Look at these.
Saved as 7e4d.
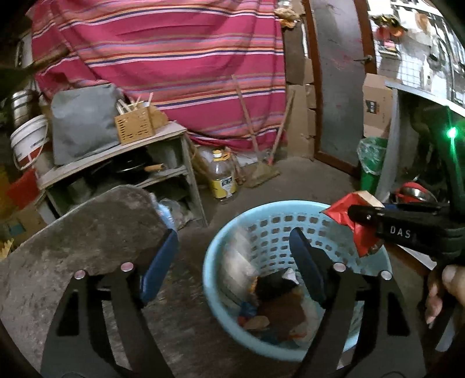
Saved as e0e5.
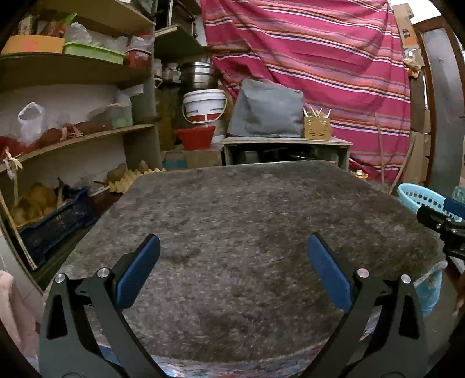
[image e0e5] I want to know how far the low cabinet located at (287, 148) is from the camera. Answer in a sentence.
Seen from the camera, the low cabinet located at (287, 148) lies at a depth of 1087 millimetres.
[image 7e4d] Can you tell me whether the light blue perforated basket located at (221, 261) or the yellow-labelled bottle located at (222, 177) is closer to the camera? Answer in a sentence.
Out of the light blue perforated basket located at (221, 261) and the yellow-labelled bottle located at (222, 177), closest to the camera is the light blue perforated basket.
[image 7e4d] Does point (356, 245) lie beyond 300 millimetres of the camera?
Nope.
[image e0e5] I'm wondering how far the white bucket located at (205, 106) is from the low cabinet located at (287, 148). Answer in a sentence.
Measured in 3D, the distance from the low cabinet located at (287, 148) to the white bucket located at (205, 106) is 599 millimetres.
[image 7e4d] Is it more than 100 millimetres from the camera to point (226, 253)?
Yep.
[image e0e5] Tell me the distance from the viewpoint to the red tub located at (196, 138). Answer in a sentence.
Measured from the camera, the red tub located at (196, 138) is 965 millimetres away.
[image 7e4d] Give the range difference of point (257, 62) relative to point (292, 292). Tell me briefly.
The extra depth of point (257, 62) over point (292, 292) is 817 millimetres.
